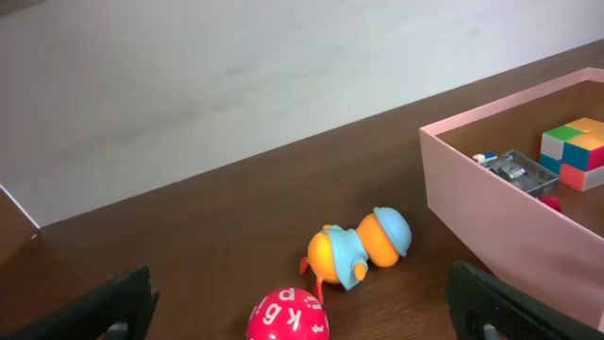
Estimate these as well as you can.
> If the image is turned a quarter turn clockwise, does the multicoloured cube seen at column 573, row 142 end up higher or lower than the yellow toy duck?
lower
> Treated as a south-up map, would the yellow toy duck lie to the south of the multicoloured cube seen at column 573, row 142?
no
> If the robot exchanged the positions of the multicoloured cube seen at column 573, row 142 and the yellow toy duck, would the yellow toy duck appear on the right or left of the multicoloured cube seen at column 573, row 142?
right
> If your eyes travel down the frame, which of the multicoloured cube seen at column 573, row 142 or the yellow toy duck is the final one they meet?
the yellow toy duck
